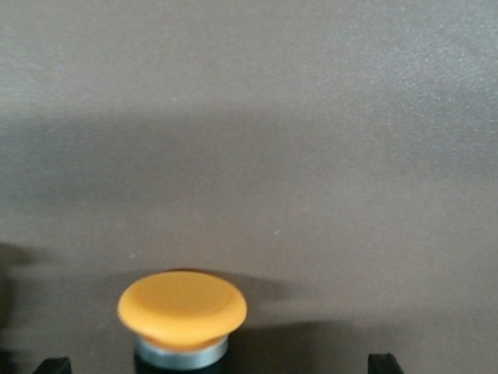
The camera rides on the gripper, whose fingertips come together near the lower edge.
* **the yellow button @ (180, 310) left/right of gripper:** left
